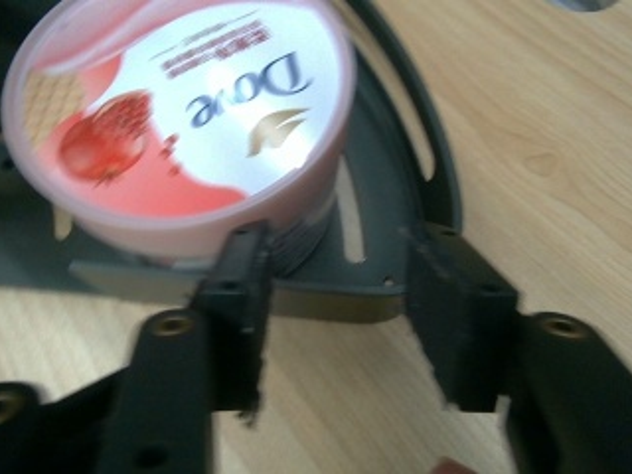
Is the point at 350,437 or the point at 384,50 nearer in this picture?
the point at 350,437

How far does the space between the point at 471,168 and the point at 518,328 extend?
0.432ft

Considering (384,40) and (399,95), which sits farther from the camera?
(399,95)

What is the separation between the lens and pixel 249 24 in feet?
0.41

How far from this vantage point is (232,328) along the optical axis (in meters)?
0.07

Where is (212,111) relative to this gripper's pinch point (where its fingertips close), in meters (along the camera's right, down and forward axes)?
(-0.032, -0.041, 0.003)

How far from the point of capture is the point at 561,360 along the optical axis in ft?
0.21

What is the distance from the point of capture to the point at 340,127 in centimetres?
11.4

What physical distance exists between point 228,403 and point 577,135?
0.654 feet

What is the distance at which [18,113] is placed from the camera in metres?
0.12

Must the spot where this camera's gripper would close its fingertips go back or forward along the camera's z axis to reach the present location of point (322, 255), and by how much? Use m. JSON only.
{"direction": "forward", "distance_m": 0.062}

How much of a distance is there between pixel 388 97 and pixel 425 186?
49 millimetres

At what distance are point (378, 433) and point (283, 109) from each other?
0.11 m

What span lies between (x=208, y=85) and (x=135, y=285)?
0.07 meters

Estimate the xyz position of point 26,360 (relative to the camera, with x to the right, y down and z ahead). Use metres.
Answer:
(-0.110, 0.047, 0.157)

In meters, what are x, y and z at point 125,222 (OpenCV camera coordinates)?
(-0.048, -0.004, 0.105)

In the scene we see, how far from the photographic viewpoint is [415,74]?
164 millimetres

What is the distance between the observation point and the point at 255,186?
108 mm

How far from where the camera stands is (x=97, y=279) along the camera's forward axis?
5.61 inches

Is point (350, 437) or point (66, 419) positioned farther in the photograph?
point (350, 437)

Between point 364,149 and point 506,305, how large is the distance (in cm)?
13.0

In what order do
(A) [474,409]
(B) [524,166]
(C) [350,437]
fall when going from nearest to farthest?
(A) [474,409] → (C) [350,437] → (B) [524,166]

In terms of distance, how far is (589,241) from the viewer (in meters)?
0.18

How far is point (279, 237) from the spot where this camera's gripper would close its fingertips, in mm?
16

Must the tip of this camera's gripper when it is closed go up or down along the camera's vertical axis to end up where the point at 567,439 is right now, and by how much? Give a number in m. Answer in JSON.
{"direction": "down", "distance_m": 0.019}

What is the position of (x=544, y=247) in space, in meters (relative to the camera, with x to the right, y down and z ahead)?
(0.093, 0.004, 0.180)

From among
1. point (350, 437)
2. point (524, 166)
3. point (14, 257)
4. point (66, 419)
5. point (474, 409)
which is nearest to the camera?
point (66, 419)
